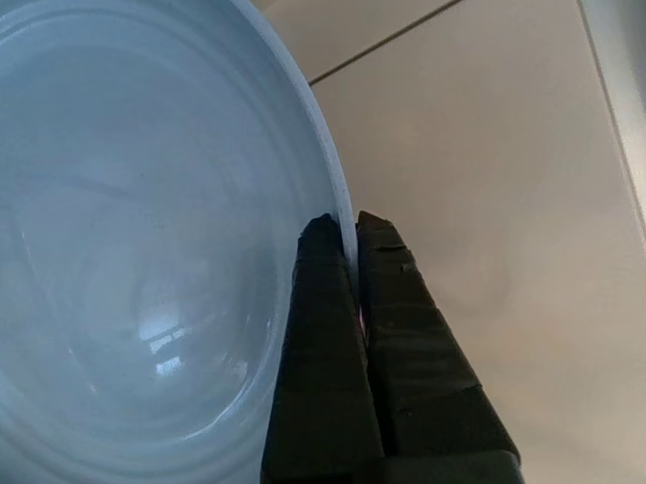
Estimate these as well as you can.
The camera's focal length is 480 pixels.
The distance from the light-blue plate seen at (64, 241) to pixel (570, 463) is 12.6 inches.
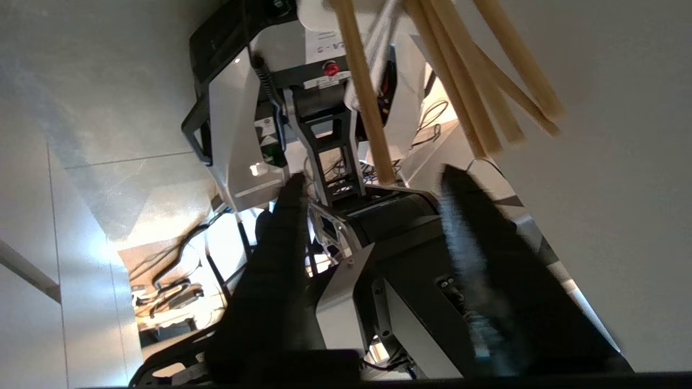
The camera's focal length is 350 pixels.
The distance from pixel (344, 334) to pixel (145, 147) is 32.3 inches.
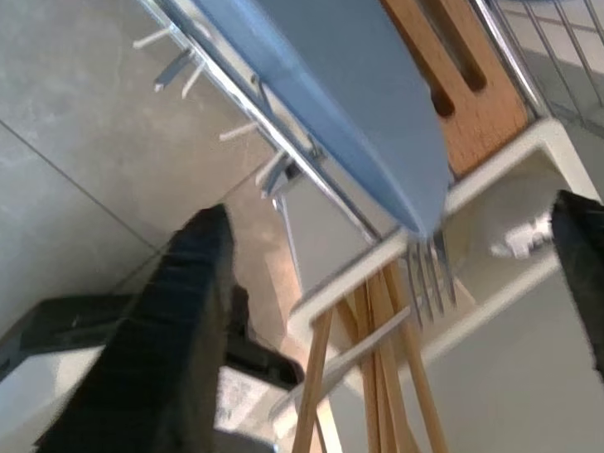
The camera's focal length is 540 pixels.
The distance from pixel (339, 351) to the chopsticks seen at (388, 404) is 1.5 inches.
